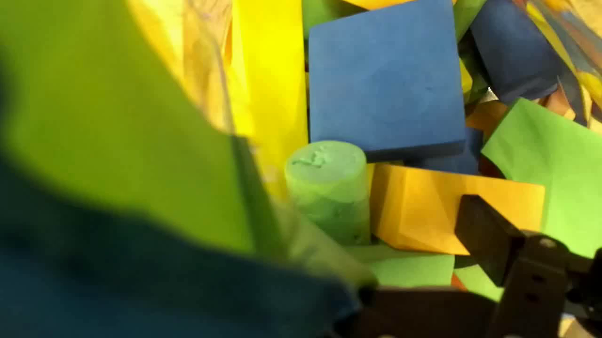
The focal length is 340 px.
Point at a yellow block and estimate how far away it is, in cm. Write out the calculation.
Position in the image: (416, 194)
Endpoints: (450, 253), (460, 174)
Apparent size = sqrt((460 - 450)^2 + (253 - 174)^2) = 80 px
Physical size: about 3.8 cm
Depth = focal length * physical size / apparent size = 340 * 3.8 / 80 = 16.1 cm
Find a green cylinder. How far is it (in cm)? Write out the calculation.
Position in the image: (325, 172)
Endpoints: (324, 141), (329, 234)
Apparent size = sqrt((329 - 324)^2 + (234 - 141)^2) = 93 px
Physical size: about 4.7 cm
Depth = focal length * physical size / apparent size = 340 * 4.7 / 93 = 17.2 cm
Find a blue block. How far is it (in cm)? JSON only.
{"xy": [387, 106], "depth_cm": 18.3}
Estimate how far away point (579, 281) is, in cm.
11.0
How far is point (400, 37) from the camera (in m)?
0.190
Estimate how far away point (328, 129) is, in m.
0.192
